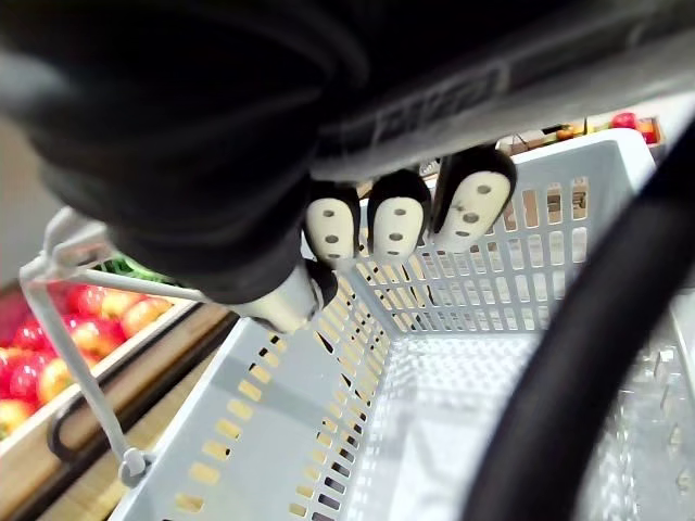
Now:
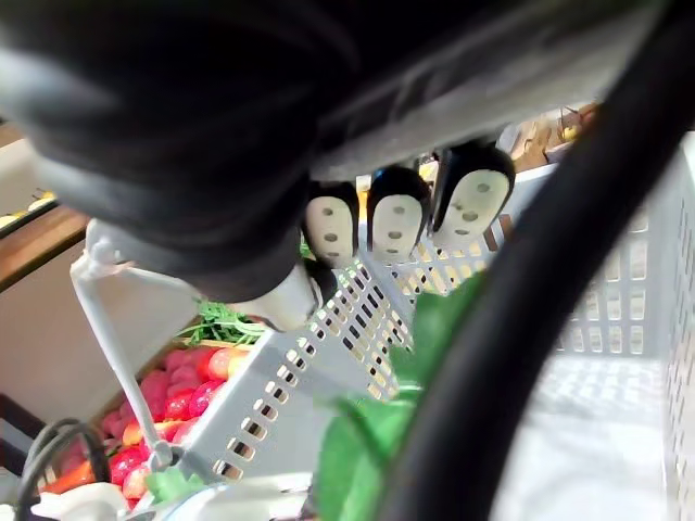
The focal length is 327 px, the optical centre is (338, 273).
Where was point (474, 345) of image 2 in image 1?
on the gripper
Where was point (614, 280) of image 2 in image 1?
[517, 285]
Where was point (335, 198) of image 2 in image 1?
on the gripper
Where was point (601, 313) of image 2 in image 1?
[497, 315]
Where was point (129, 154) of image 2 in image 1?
on the gripper
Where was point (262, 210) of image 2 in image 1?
on the gripper
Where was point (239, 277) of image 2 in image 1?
on the gripper
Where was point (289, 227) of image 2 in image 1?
on the gripper
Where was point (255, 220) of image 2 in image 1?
on the gripper
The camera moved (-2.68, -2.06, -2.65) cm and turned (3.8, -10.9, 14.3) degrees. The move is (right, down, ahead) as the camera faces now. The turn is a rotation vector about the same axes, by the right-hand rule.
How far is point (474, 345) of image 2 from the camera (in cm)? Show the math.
Same point in image 1: it moves with the camera, so can't triangulate
Depth ≈ 4.4 cm
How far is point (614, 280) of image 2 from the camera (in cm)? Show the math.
Same point in image 1: (517, 285)
Lens distortion: small
With the camera's turn undone = (517, 285) rotated by (-3.8, 10.9, -14.3) degrees = (608, 250)
Shift in y = 250 - 280 = -30 px
Pixels from centre = 250 - 273 = -23 px
Depth = (focal length × move down - pixels from centre × move ahead) / shift = (327 × (-2.06) - (-23) × (-2.65)) / (-30) = (-673.62 - 60.95) / (-30) = -734.57 / (-30) = 24.5 cm
